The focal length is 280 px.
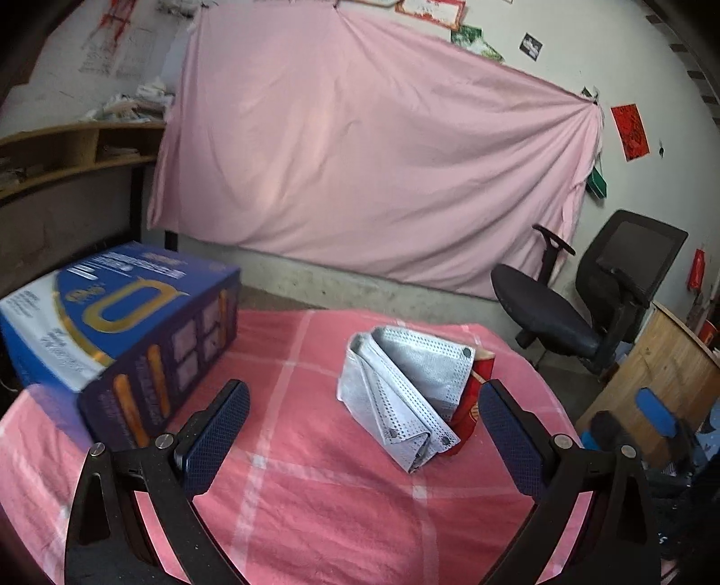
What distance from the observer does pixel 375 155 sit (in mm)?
926

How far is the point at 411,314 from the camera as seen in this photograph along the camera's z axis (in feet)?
4.17

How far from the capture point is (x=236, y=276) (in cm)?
22.3

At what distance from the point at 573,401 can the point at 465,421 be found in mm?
1517

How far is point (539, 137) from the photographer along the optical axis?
82.9 centimetres

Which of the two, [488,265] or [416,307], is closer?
[488,265]

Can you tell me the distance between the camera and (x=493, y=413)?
8.9 cm

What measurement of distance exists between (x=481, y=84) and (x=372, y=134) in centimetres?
51.1

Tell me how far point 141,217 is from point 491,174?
1.67 m

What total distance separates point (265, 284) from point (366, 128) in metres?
0.80

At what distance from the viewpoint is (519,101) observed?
765 millimetres

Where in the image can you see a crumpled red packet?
[475,385]

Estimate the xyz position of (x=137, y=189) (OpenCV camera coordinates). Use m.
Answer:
(-1.124, -0.577, 0.950)

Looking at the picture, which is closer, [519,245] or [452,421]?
[452,421]

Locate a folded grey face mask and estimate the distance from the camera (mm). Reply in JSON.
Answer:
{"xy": [396, 387], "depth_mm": 150}

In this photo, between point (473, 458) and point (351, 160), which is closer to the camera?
point (473, 458)

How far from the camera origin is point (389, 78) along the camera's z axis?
2.559 feet

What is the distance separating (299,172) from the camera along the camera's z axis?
947mm

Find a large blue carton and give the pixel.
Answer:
(122, 329)

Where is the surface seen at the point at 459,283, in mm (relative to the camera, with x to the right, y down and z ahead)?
(416, -89, 1130)

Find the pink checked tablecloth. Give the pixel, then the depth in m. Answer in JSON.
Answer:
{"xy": [315, 495], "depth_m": 0.128}
